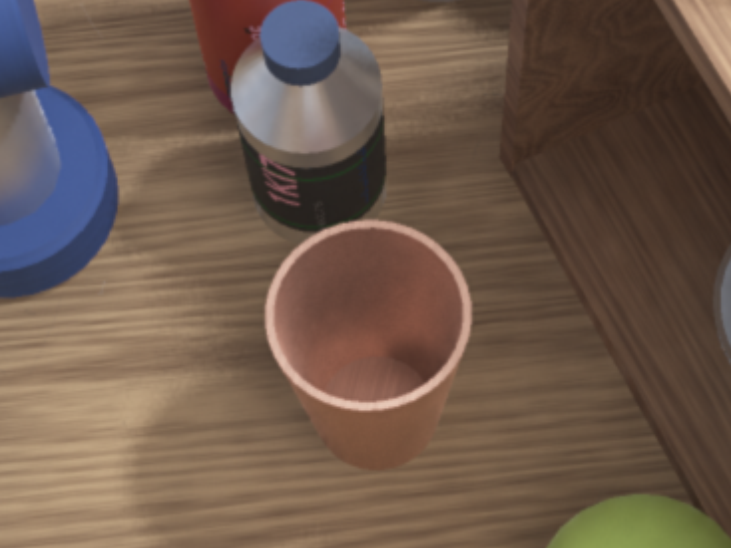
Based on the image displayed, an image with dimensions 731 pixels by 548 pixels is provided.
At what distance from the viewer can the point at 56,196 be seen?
71.7cm

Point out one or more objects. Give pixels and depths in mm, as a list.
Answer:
- bottle (311,122): 656 mm

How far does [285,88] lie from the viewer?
25.61 inches

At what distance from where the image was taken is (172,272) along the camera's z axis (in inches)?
29.08

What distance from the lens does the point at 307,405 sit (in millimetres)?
628

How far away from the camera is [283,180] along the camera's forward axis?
0.69 metres

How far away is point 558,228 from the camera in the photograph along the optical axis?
72.8cm
